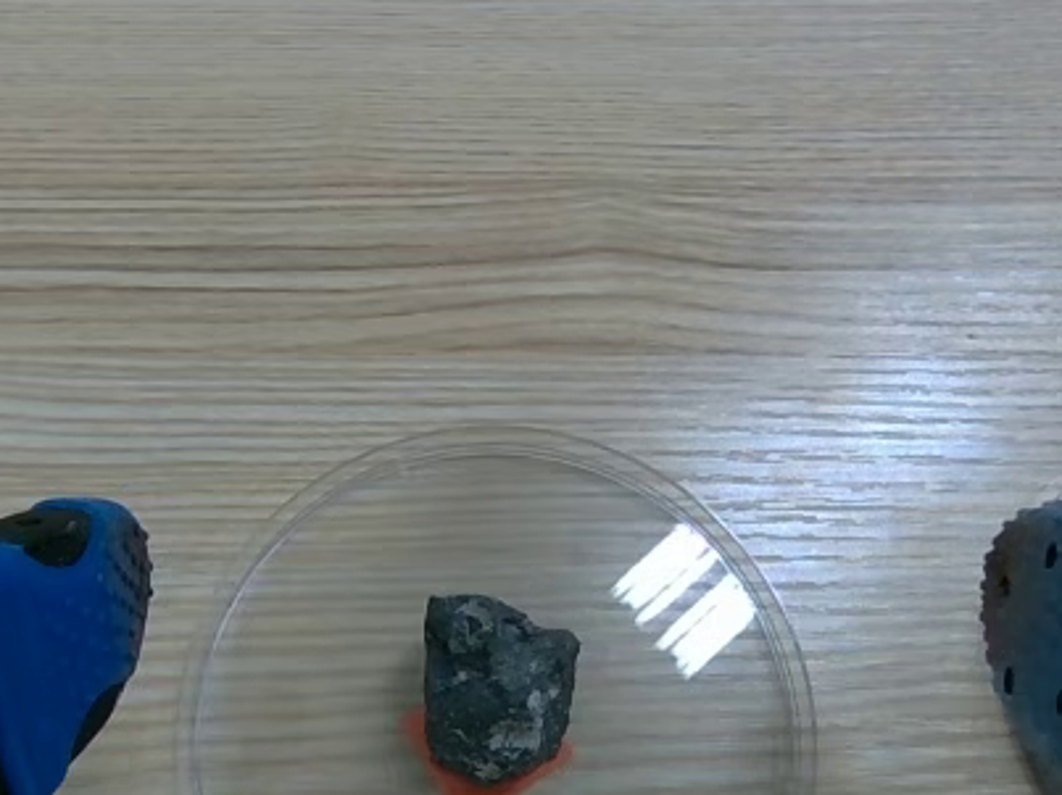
Not the length, the width: how wide is the mineral near <499, 691>?
1) 0.091 metres 2) 0.045 metres 3) 0.022 metres
Answer: 3
Which is closer to the camera if you compare the mineral near <499, 691> and the table near <467, 156>?
1) the table 2) the mineral
Answer: 2
